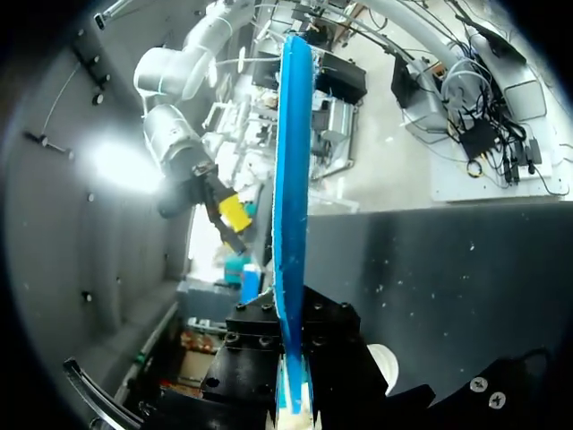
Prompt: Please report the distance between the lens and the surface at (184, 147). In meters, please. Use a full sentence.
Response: Looking through the camera, the surface at (184, 147) is about 0.266 m away.

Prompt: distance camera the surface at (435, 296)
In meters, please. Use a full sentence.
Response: Along the camera's viewing axis, the surface at (435, 296) is 0.144 m out.

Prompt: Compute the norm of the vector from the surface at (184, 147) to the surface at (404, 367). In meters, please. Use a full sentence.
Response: The surface at (404, 367) lies at a distance from the surface at (184, 147) of about 0.452 m.

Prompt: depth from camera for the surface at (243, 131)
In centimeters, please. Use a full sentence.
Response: The distance from the camera to the surface at (243, 131) is 172.2 cm.

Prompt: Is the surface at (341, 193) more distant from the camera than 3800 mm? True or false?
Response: False.

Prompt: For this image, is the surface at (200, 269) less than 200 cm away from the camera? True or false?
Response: False.

